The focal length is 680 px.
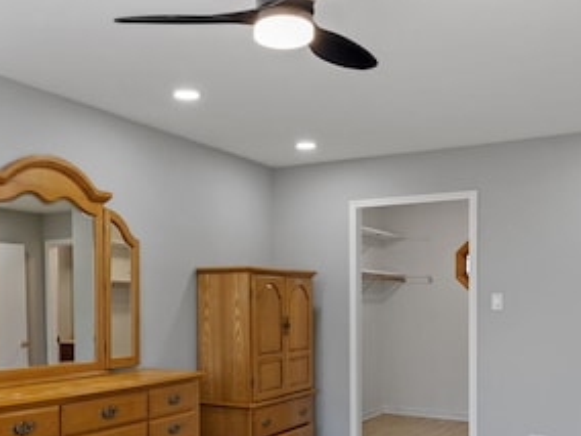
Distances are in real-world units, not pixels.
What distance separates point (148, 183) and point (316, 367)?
2141 mm

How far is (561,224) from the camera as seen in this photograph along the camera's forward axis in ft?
15.7

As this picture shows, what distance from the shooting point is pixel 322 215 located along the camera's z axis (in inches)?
224

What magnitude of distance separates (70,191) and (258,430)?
2.06 meters

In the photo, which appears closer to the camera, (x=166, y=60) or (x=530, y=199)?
(x=166, y=60)

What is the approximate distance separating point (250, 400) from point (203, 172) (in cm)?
169

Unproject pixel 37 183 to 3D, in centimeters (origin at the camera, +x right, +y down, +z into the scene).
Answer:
(-137, -18, 367)

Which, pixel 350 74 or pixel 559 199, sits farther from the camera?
pixel 559 199

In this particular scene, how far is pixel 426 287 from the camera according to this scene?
769cm

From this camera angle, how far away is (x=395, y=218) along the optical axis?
7851 millimetres

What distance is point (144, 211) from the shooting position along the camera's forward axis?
4.47 metres

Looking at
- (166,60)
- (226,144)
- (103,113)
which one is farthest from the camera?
(226,144)

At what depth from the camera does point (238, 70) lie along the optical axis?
353 cm

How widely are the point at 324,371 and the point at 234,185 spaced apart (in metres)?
1.69

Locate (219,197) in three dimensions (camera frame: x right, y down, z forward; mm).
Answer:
(-545, -142, 5231)

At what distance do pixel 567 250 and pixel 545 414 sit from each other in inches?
44.8

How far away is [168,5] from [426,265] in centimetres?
550

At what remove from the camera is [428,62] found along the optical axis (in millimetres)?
3453

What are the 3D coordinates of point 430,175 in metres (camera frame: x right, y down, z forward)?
(1.05, -0.31, 5.31)

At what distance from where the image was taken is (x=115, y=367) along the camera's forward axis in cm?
408

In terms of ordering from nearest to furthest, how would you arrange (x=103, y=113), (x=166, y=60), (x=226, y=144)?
1. (x=166, y=60)
2. (x=103, y=113)
3. (x=226, y=144)

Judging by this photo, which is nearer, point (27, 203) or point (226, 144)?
point (27, 203)

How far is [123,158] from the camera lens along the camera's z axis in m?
4.34
